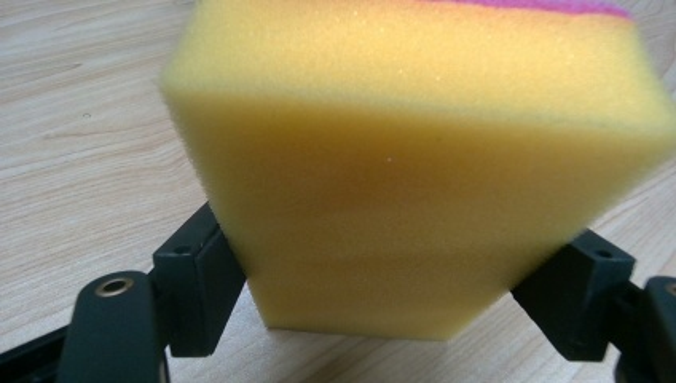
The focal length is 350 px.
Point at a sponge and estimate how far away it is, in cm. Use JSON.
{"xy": [415, 184], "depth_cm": 4.7}
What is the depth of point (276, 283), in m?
0.080
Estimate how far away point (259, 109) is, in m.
0.038
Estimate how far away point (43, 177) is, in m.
0.163
